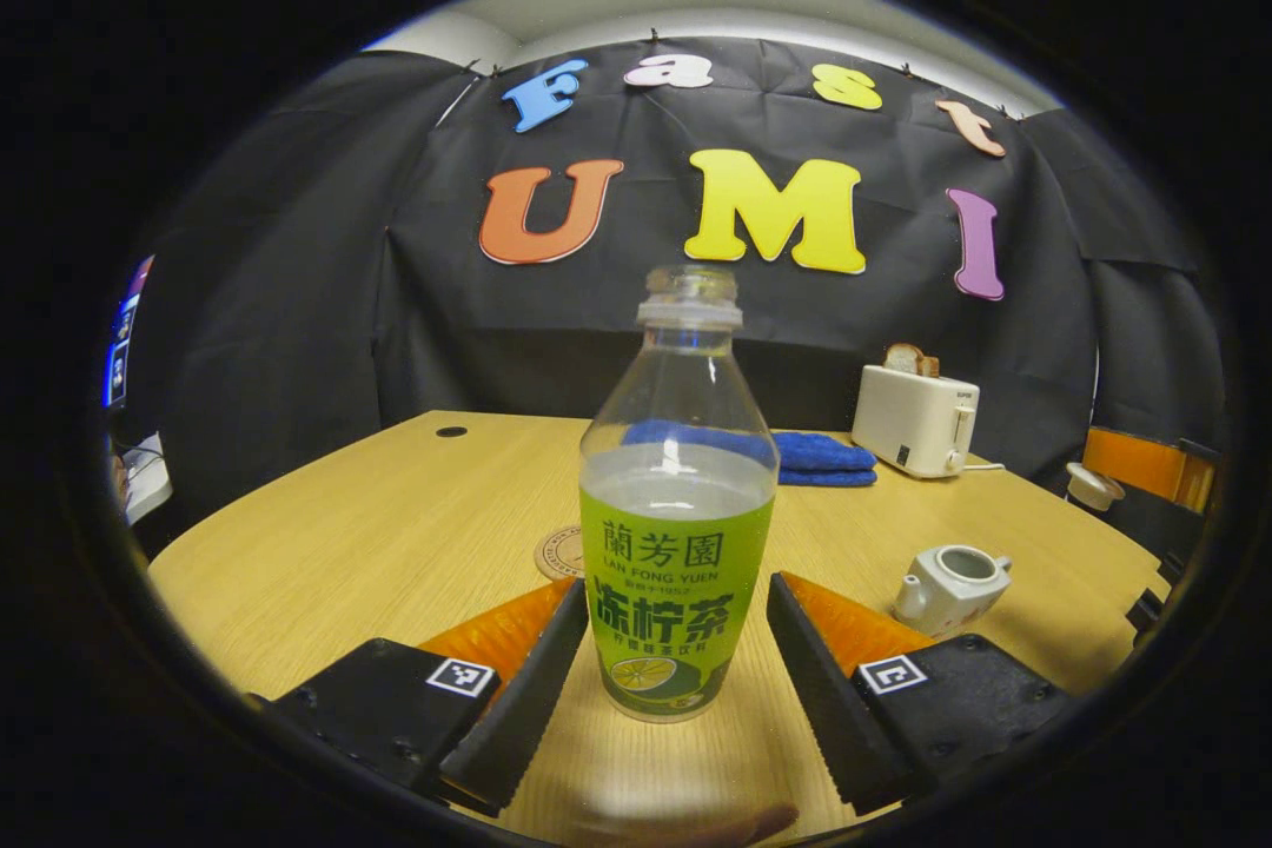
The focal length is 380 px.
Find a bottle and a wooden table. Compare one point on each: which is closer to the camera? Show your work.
Bottle: at (677, 518), depth ≈ 9.4 cm
Wooden table: at (393, 530), depth ≈ 24.9 cm
Depths: 9.4 < 24.9
Closer: bottle
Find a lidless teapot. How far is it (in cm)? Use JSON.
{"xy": [949, 587], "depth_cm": 13.8}
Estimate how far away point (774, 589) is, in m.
0.14
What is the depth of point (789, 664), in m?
0.10
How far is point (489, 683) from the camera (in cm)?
6.2
